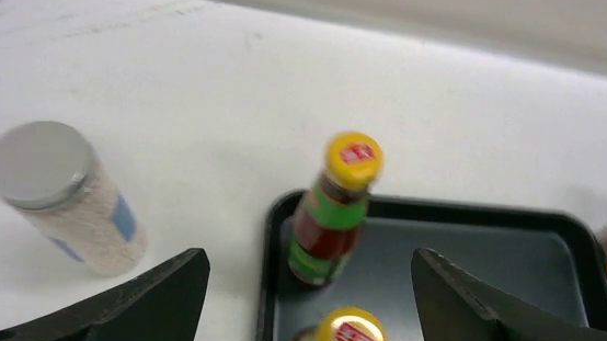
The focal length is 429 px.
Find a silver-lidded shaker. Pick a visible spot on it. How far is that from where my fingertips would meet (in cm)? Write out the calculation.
Where the fingertips would meet: pixel (308, 258), depth: about 14.9 cm
Silver-lidded shaker: pixel (72, 200), depth: about 26.2 cm
Ahead = object depth - fingertip depth = 26.2 - 14.9 = 11.3 cm
Right of the fingertips: about -14.9 cm
Down from the fingertips: about -2.3 cm
Distance = sqrt(ahead^2 + right^2 + down^2) = sqrt(11.3^2 + (-14.9)^2 + (-2.3)^2) = 18.8 cm
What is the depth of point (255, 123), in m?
0.471
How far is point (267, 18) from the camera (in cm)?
54.4
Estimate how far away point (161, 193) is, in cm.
41.9
